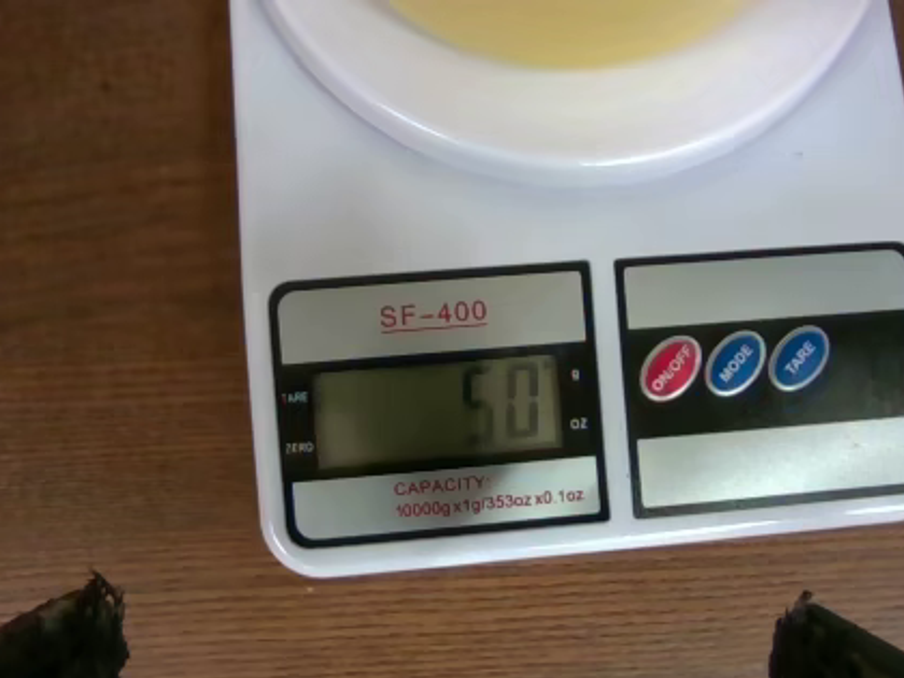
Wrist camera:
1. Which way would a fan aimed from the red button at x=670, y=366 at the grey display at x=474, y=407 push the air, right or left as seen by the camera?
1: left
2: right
1
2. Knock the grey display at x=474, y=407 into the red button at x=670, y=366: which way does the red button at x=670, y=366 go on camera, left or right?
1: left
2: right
2
